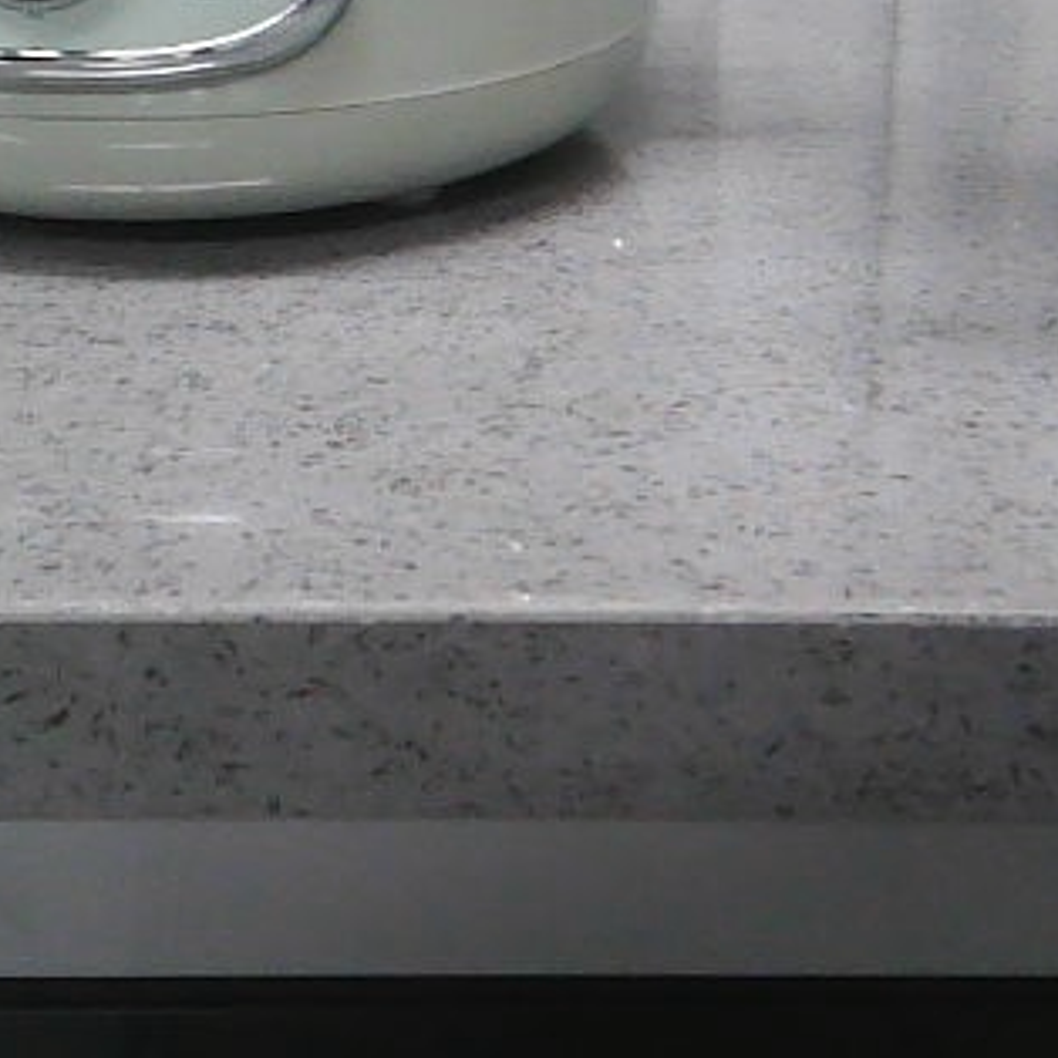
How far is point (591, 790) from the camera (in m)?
0.262
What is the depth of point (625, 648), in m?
0.252
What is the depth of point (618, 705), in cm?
25.6
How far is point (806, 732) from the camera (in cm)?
25.8
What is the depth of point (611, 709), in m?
0.256
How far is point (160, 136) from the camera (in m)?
0.350
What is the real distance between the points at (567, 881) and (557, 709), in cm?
5.4
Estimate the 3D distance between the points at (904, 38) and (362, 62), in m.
0.554
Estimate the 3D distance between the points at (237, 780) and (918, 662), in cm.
10.8
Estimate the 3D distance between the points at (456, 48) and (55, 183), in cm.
9.2
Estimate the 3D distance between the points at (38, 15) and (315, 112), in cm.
5.9
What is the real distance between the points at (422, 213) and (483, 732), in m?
0.180
